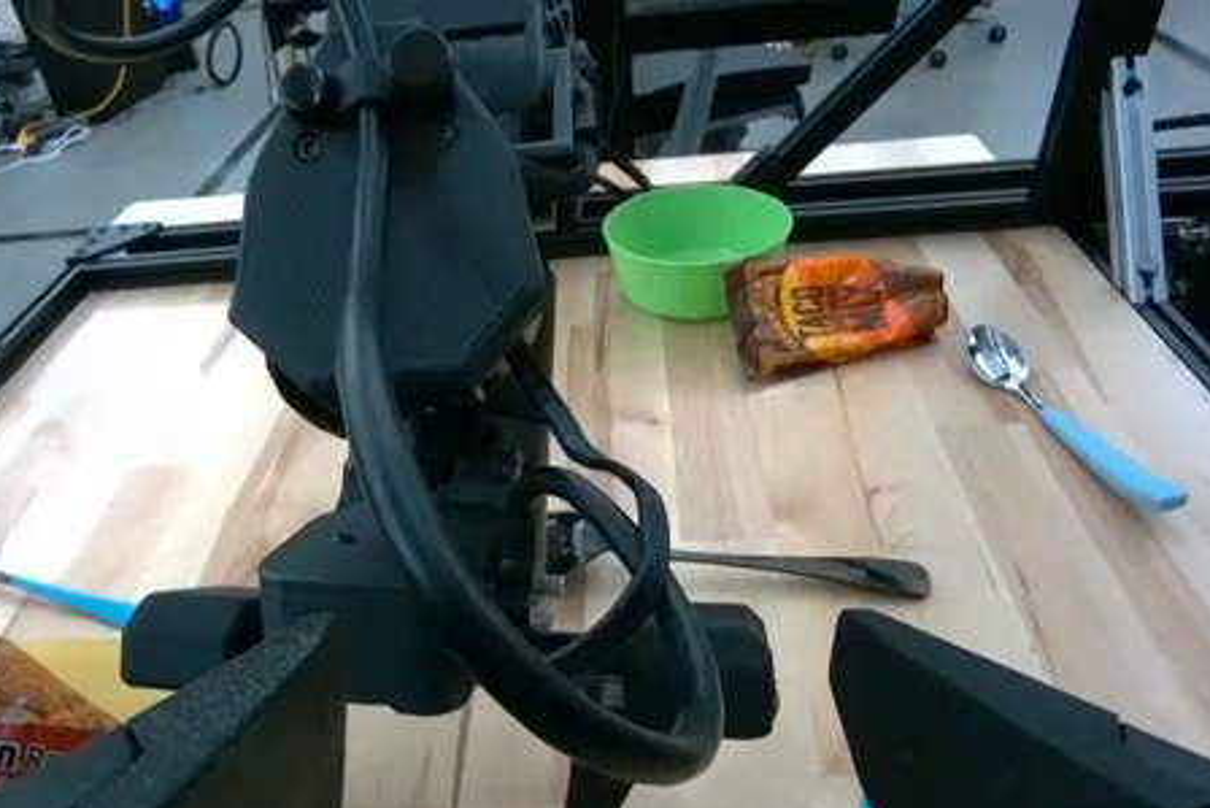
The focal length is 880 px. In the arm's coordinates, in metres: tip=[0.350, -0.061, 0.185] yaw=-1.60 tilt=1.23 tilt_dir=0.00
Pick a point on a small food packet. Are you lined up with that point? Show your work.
Small food packet: pixel (822, 309)
Spot straight below the gripper: (597, 722)
Gap right in the picture ≈ 0.150 m
Gap up in the picture ≈ 0.376 m
Picture right, in the arm's axes = (cos(yaw), sin(yaw)) = (cos(-1.60), sin(-1.60)) = (-0.029, -1.000)
Picture up, in the arm's axes = (-sin(yaw), cos(yaw)) = (1.000, -0.029)
Move = gap right × picture right + gap up × picture up = 0.150 × (-0.029, -1.000) + 0.376 × (1.000, -0.029) = (0.372, -0.161) m
Target = tip + move = (0.350, -0.061) + (0.372, -0.161) = (0.722, -0.222) m
Distance to move = √(0.372² + (-0.161)²) = 0.405 m
Lined up (within 0.02 m)? 0.405 ≥ 0.02, so no
